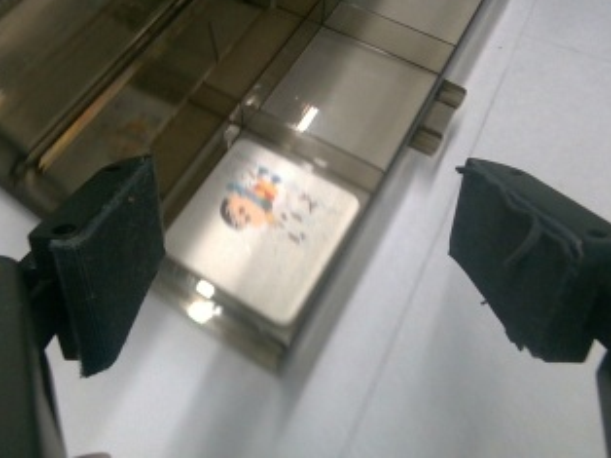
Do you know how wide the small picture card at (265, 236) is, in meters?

0.060 m

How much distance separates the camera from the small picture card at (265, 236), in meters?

0.167 m

